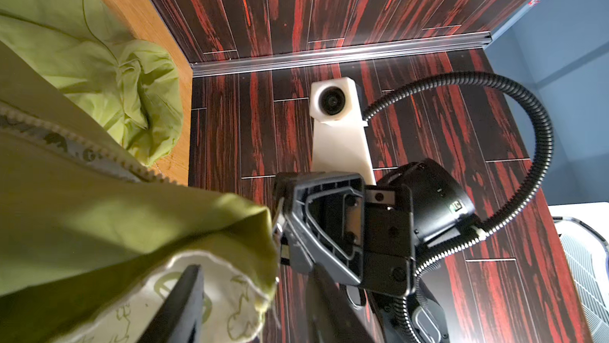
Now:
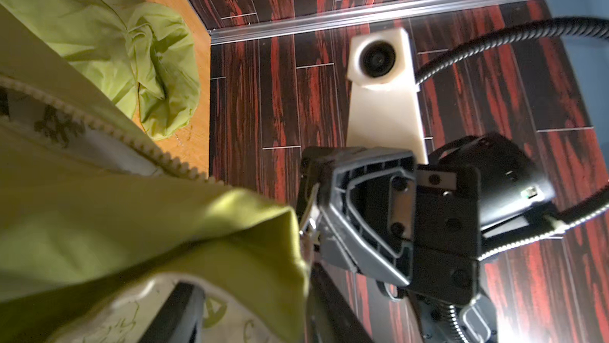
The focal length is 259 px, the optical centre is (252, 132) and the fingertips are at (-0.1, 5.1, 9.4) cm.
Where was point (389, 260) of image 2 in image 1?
[343, 262]
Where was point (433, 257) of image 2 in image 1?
[378, 259]
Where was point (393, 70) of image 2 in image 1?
[344, 109]
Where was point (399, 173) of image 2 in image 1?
[350, 191]
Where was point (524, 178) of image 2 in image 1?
[451, 194]
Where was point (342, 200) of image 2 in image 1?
[302, 211]
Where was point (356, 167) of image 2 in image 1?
[313, 185]
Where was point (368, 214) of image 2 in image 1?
[327, 225]
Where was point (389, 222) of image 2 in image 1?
[343, 231]
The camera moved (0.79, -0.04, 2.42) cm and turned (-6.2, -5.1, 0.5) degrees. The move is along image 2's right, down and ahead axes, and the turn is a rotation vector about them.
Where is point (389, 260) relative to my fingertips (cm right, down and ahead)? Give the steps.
Same point in image 1: (343, 262)
Lens distortion: small, but non-square pixels can throw off triangulation
Depth ≈ 12.5 cm
Right of the camera ≈ 6.6 cm
Down from the camera ≈ 5.8 cm
From the fingertips = (right, down, depth) − fingertips = (6.6, 5.8, 12.5) − (-0.1, 5.1, 9.4) = (6.7, 0.7, 3.1) cm
Would closing now pinch that exact spot? no
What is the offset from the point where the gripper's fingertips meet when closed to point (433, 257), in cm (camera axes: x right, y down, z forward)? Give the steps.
Same point in image 1: (378, 259)
Lens distortion: small, but non-square pixels can throw off triangulation
Depth ≈ 13.0 cm
Right of the camera ≈ 9.1 cm
Down from the camera ≈ 5.9 cm
From the fingertips = (right, down, depth) − fingertips = (9.1, 5.9, 13.0) − (-0.1, 5.1, 9.4) = (9.2, 0.8, 3.6) cm
Would closing now pinch that exact spot? no
